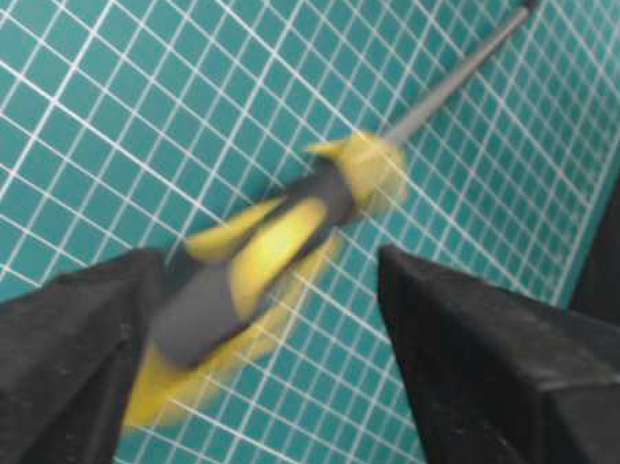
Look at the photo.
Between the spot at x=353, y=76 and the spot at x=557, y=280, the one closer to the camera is the spot at x=353, y=76.
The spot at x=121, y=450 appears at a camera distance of 22.8 cm.
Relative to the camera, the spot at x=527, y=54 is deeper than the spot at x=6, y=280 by 13.8 cm.
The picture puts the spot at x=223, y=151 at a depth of 24.1 cm.
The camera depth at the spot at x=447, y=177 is 31.3 cm.
